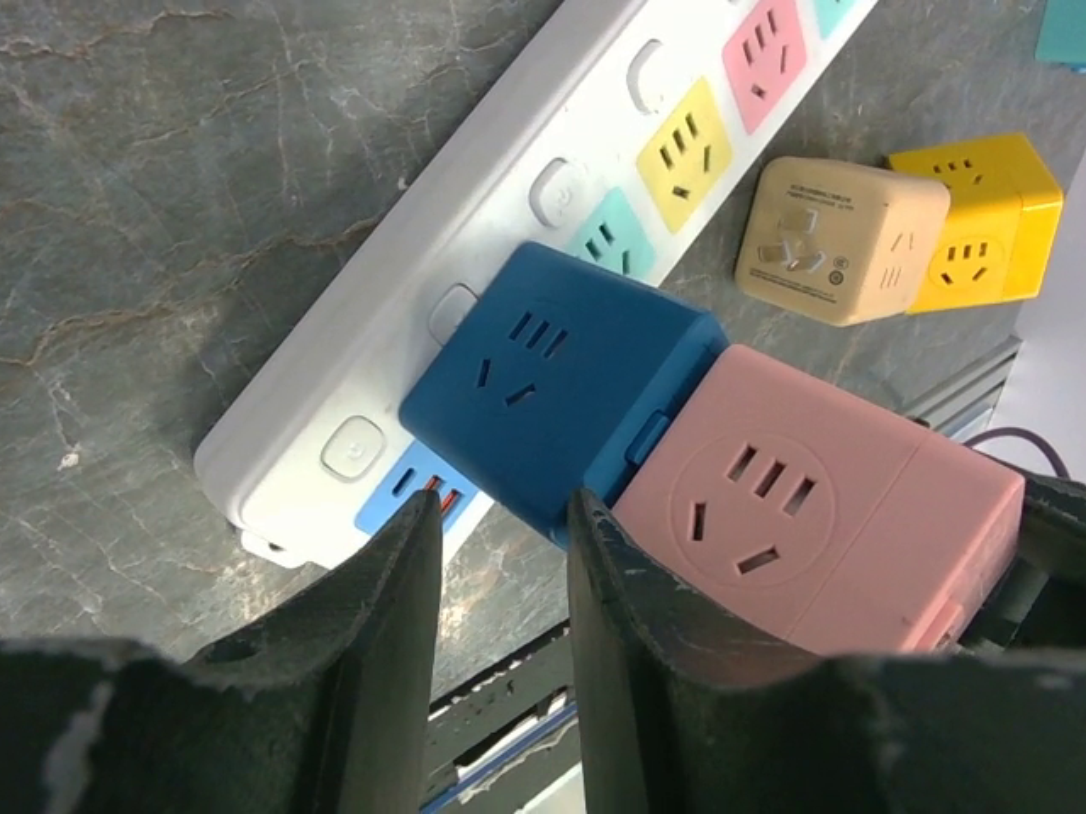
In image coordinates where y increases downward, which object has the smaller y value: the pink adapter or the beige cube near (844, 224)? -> The beige cube.
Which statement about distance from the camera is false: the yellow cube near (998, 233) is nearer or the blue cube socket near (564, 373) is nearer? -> The yellow cube is nearer.
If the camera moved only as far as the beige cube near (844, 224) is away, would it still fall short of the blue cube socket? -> No.
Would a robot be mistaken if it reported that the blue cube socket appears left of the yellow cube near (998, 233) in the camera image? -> No.
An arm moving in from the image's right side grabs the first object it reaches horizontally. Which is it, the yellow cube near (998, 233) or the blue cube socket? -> The yellow cube.
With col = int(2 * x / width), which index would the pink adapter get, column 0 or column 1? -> Column 1.
